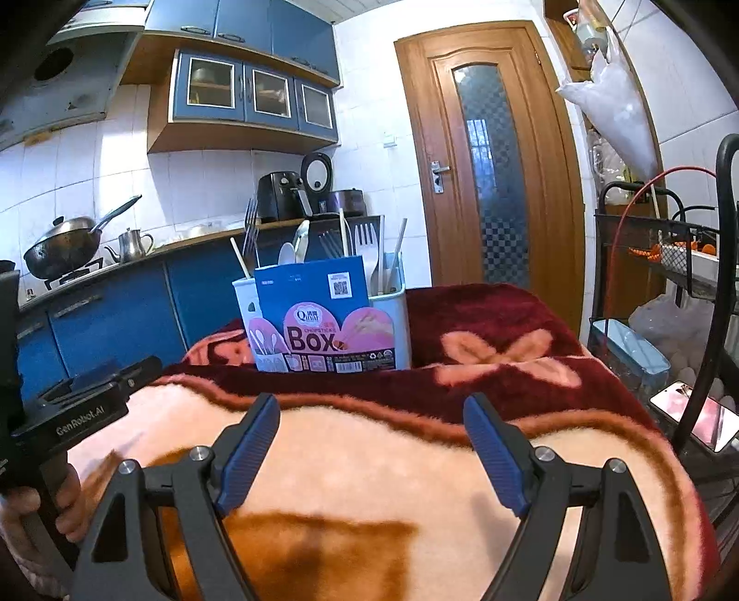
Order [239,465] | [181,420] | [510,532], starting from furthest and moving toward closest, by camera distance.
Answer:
[181,420] → [510,532] → [239,465]

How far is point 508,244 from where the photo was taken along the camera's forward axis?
1.288m

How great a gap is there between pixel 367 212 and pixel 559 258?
1119 millimetres

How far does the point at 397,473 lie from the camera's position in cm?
15.6

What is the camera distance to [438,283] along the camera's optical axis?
5.036ft

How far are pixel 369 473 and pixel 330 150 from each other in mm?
1862

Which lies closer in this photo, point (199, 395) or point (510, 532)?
point (510, 532)

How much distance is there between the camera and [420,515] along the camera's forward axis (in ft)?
0.405

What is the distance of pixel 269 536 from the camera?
0.376 feet

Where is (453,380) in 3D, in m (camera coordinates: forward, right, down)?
(0.244, 0.075, 0.053)

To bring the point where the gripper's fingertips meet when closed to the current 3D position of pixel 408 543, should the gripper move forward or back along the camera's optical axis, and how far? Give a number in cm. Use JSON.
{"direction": "back", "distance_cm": 2.2}

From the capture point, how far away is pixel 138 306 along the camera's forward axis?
0.559 metres

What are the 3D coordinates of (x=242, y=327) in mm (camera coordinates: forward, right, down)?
(485, -234, 12)

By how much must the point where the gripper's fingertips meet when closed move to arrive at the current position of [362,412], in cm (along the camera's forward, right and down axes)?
(9.2, -0.7, 3.7)

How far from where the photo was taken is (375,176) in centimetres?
151.5

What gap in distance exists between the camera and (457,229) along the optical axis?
1.384 metres

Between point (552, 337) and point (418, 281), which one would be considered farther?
point (418, 281)

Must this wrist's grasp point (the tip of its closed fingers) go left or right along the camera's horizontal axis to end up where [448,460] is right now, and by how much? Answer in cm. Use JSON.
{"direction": "right", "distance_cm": 4.8}

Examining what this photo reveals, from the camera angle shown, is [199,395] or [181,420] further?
[199,395]

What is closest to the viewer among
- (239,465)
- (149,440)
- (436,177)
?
(239,465)

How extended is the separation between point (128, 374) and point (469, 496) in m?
0.226

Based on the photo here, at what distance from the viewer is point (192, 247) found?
685 millimetres

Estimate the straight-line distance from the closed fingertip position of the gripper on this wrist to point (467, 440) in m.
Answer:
0.088

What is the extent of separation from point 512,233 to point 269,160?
1.433 meters

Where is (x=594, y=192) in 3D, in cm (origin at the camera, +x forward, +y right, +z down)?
(93.1, 107.4, -61.5)

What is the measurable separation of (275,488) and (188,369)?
0.274 m

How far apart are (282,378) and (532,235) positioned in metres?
1.382
